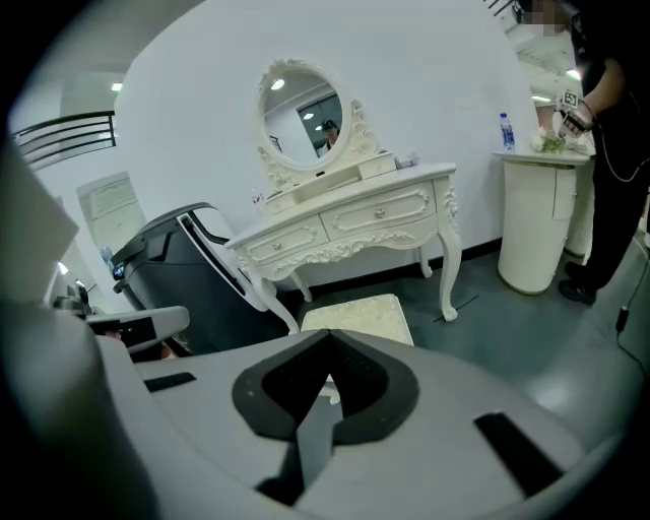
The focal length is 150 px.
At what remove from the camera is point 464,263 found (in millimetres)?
920

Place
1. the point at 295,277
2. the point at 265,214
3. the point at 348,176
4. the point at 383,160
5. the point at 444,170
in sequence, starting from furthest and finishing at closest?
the point at 295,277
the point at 265,214
the point at 348,176
the point at 383,160
the point at 444,170

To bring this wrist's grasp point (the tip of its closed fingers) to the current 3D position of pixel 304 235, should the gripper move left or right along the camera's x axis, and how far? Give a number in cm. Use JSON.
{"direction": "left", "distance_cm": 8.7}

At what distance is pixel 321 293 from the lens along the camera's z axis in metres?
1.295

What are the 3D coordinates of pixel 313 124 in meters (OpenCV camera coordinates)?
(-0.086, -0.744, 0.706)

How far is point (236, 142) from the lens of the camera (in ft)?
2.428

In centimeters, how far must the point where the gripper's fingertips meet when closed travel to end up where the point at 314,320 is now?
47.3

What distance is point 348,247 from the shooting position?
0.578 meters

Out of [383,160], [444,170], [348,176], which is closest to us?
[444,170]

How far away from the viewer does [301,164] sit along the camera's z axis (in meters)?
0.786

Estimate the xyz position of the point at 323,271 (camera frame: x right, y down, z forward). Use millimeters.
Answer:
(-39, 119, 1174)

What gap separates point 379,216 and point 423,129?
635mm

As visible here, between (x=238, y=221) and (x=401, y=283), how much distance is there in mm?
1264

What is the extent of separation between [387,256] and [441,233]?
0.558 metres

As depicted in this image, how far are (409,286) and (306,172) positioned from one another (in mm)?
1005

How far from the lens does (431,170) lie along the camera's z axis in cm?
39.0

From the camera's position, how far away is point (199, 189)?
0.899 m

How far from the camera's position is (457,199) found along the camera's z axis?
736mm

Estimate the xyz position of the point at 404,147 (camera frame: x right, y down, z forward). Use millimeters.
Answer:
(401, -572, 660)

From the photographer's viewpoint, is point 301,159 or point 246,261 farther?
point 301,159

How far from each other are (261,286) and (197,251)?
1.257ft

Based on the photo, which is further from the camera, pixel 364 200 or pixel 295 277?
pixel 295 277

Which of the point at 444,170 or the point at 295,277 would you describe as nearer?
the point at 444,170

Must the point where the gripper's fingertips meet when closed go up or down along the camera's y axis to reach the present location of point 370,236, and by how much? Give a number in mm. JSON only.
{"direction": "up", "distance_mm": 126}

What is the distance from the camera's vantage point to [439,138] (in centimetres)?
59.3

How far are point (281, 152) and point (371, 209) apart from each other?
690 millimetres

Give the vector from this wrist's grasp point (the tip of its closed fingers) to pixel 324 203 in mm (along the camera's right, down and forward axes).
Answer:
(-7, -231, 396)
